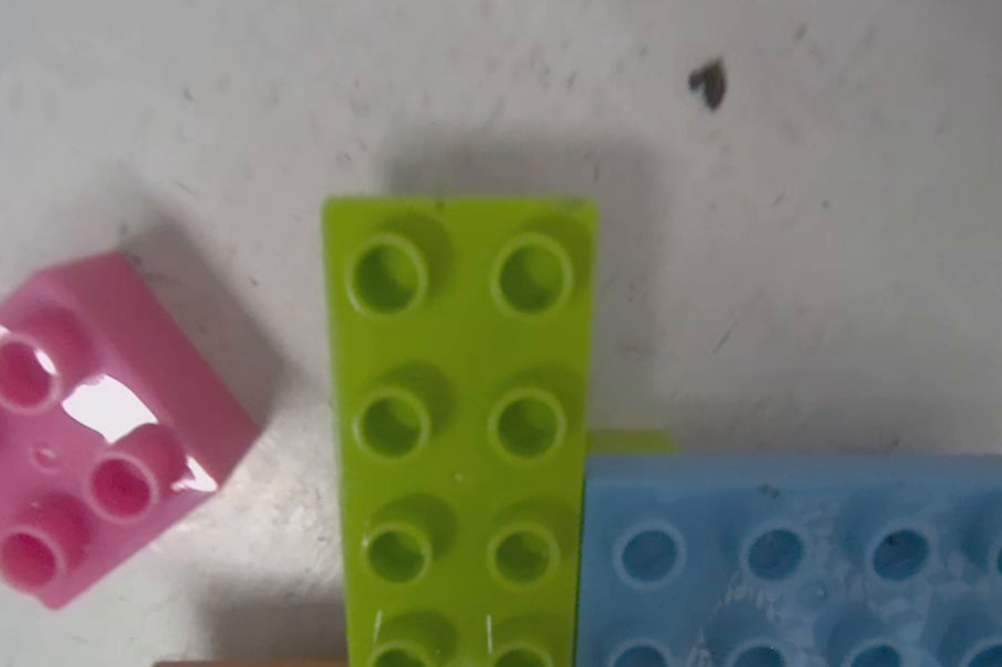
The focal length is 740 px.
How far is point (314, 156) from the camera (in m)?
0.10
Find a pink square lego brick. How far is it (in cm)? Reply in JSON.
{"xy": [69, 424], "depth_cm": 9.0}
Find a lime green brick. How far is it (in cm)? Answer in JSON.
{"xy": [458, 282], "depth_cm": 8.2}
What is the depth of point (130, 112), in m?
0.09
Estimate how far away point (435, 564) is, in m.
0.10
